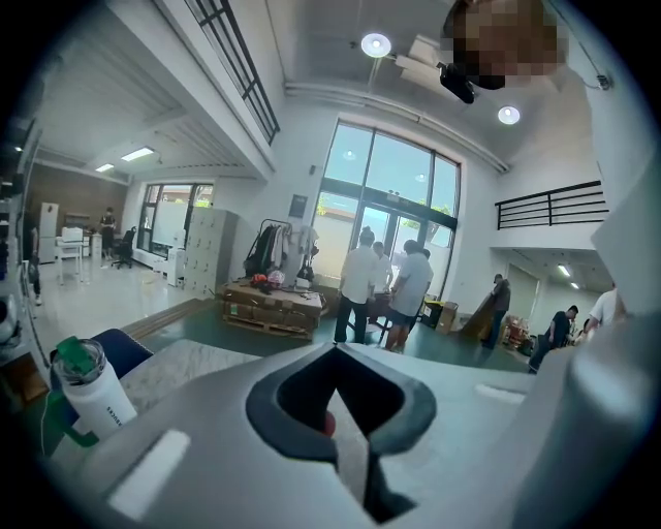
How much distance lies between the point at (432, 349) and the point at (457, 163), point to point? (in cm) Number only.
446.5
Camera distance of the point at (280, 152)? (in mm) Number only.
2712
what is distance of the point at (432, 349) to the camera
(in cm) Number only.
210.4
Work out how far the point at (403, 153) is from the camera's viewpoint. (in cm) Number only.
302.8
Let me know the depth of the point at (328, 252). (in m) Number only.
3.248
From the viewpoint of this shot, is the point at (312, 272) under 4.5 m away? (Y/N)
Y
